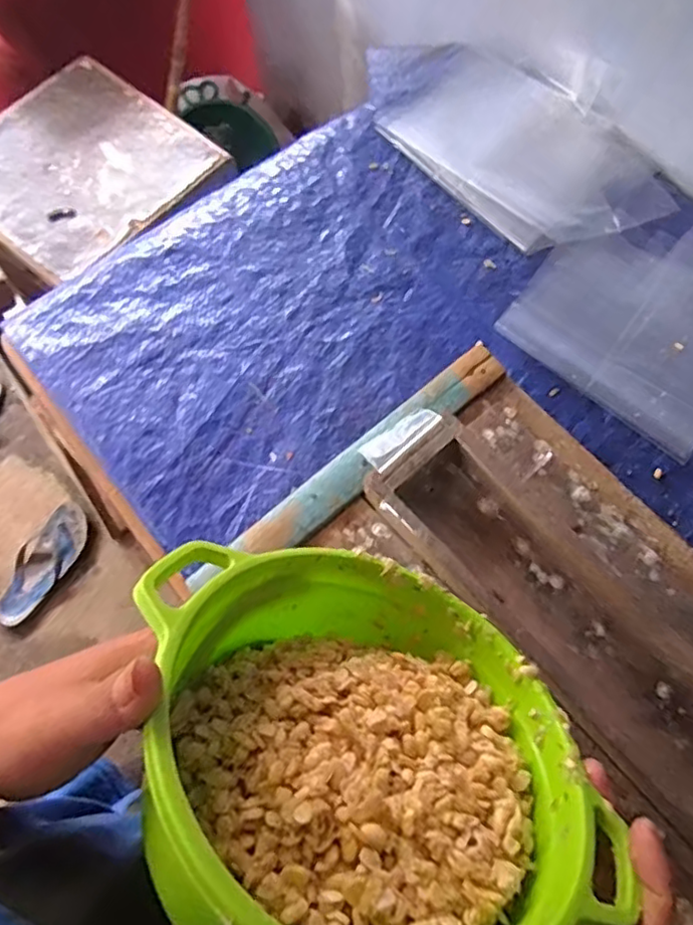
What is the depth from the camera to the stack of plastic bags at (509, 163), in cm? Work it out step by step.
Opposite edges: (420, 56), (635, 227)
Real size across the line of sight ≈ 31.6 cm
Size in the image = √((635 - 420)² + (227 - 56)²) = 275 px
Focal length ≈ 620 px
Distance = focal length × real size / size in the image = 620 × 31.6 / 275 = 71.2 cm
